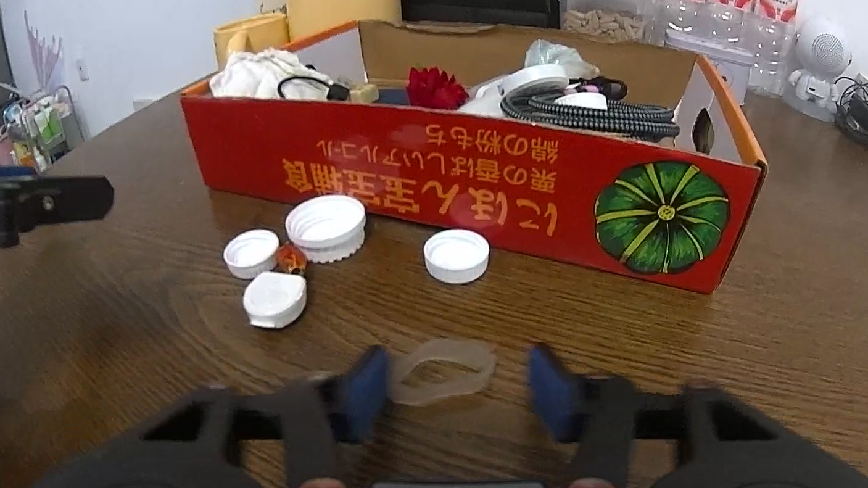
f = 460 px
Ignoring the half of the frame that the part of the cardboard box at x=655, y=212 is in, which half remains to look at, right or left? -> left
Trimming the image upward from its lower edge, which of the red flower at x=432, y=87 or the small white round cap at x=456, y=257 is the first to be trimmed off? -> the small white round cap
